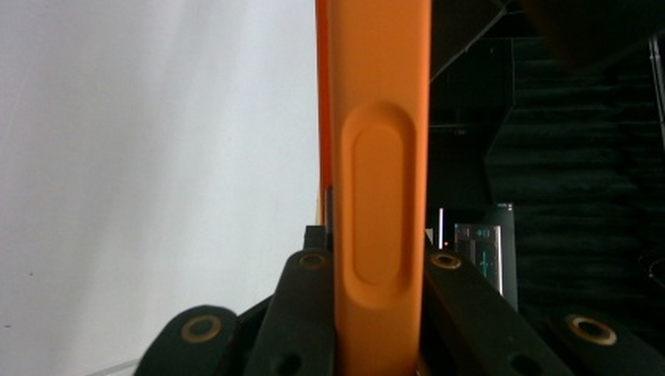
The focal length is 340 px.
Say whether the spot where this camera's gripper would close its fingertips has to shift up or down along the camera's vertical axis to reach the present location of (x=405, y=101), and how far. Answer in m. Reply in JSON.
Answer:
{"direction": "up", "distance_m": 0.018}

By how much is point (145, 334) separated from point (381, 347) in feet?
0.61

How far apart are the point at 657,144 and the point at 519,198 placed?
2.691 feet

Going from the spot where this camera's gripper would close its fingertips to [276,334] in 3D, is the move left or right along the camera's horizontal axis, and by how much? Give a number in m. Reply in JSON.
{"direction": "left", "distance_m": 0.018}

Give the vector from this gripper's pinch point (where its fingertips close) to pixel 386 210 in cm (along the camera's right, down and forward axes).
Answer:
(-0.1, -0.3, -6.4)

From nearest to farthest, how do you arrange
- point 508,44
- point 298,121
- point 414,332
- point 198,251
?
point 414,332 < point 198,251 < point 298,121 < point 508,44

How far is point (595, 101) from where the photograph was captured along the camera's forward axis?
2040 millimetres

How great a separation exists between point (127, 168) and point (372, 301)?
0.555 ft

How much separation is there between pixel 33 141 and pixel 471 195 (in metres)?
1.86

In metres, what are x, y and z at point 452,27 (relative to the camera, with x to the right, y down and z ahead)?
(0.039, -0.051, 0.109)

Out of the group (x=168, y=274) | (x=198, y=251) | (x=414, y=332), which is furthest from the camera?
(x=198, y=251)

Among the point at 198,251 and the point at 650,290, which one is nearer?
the point at 198,251

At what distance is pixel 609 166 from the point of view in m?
1.93

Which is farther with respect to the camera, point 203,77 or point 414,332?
point 203,77

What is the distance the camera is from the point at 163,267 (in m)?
0.20

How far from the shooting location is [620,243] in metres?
1.85

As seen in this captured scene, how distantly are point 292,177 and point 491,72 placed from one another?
5.304 feet

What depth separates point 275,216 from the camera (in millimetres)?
353

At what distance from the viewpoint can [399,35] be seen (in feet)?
0.14

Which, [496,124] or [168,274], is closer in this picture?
[168,274]

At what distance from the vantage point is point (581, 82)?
207.3cm

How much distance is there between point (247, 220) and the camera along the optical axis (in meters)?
0.30

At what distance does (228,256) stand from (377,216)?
0.799ft

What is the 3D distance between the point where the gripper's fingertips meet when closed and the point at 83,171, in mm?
128

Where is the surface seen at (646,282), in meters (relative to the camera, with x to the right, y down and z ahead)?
(1.672, 0.507, 1.797)

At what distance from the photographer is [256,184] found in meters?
0.31

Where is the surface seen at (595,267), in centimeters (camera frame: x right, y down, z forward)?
(143.8, 43.6, 184.6)
